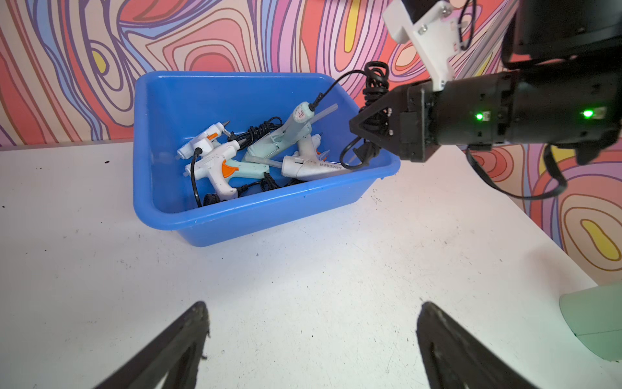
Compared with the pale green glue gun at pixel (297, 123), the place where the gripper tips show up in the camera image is lower.
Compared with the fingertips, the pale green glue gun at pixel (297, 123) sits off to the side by 0.028 m left.
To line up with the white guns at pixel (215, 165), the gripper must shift left.
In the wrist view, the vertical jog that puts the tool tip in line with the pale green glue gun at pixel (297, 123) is 0.007 m up.
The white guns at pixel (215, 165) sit 0.387 m from the camera.
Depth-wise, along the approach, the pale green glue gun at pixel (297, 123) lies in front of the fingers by 0.372 m.
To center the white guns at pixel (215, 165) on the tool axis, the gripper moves 0.172 m left and 0.048 m down.
